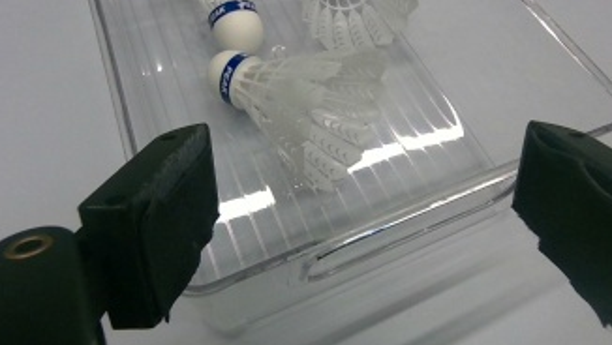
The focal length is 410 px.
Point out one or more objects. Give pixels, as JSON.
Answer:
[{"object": "clear tray", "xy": [541, 42]}]

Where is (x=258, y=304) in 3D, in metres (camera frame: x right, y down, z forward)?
(-0.019, 0.053, 0.166)

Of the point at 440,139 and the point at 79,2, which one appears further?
the point at 79,2

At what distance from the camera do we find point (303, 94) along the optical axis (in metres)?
0.148

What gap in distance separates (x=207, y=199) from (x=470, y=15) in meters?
0.240

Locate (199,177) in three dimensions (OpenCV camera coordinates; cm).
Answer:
(-2.3, 0.1, 9.3)

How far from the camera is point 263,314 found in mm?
165

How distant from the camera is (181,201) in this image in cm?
8.5

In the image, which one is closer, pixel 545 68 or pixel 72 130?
pixel 72 130

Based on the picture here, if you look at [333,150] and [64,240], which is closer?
[64,240]

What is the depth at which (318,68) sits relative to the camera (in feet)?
0.493

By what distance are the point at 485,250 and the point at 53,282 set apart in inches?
6.74

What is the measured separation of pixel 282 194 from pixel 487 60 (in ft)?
0.514

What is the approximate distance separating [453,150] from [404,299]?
8.3 cm

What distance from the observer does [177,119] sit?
205mm

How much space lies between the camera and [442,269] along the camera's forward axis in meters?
0.178

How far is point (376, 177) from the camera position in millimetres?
197

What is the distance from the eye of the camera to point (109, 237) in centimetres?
7.2
